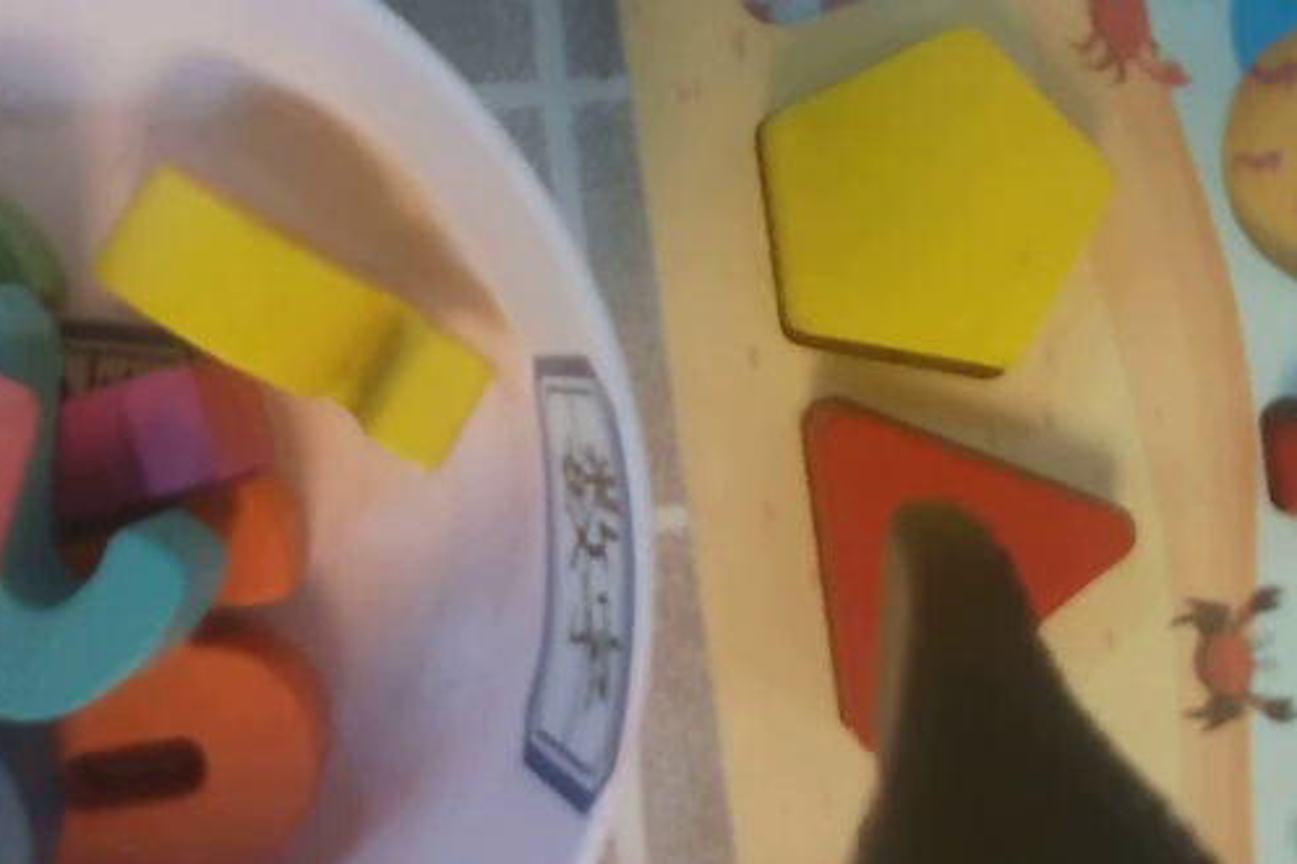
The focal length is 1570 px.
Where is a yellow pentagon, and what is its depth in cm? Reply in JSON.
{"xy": [938, 202], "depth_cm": 16.5}
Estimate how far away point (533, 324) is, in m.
0.148
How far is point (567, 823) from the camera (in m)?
0.137
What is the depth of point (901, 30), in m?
0.171
